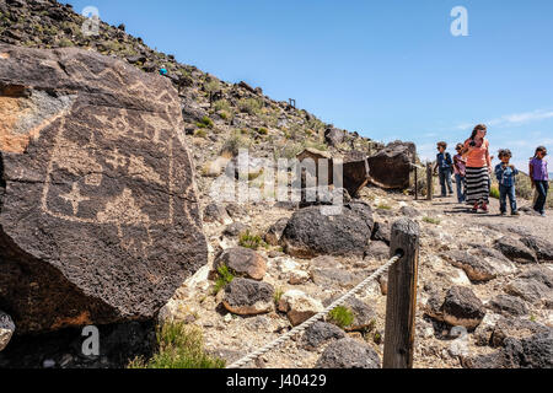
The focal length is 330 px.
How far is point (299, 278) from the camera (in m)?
4.97
